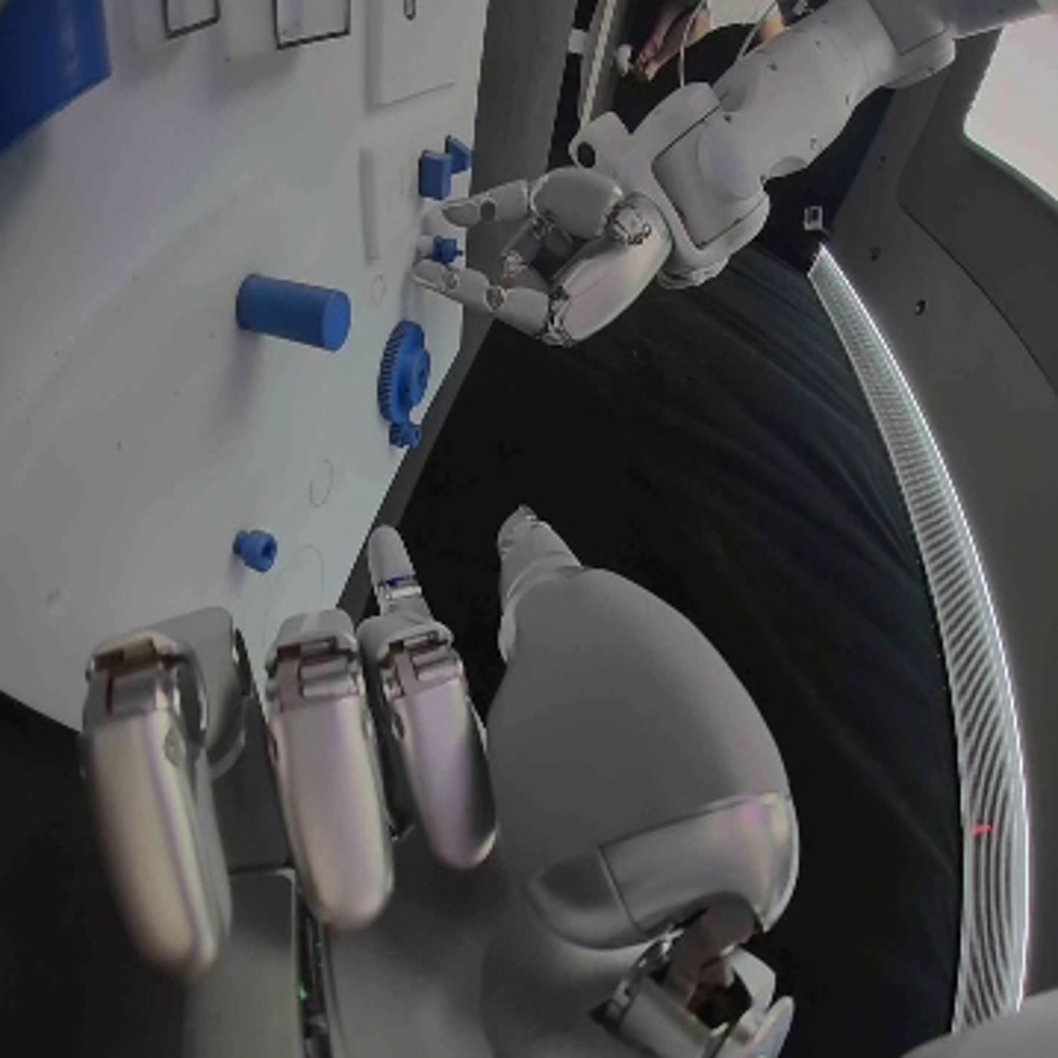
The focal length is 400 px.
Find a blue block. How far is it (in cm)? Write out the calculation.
Pixel: (305, 313)
Opposite edges: (288, 336), (298, 284)
Size in pixels = √((298 − 288)² + (336 − 284)²) = 53 px
Actual size ≈ 1.4 cm
Depth = focal length × actual size / size in pixels = 400 × 1.4 / 53 = 10.6 cm
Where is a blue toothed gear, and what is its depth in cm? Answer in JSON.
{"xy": [408, 363], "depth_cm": 25.7}
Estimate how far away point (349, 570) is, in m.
0.283
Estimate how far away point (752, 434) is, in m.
1.099
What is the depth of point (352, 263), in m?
0.170
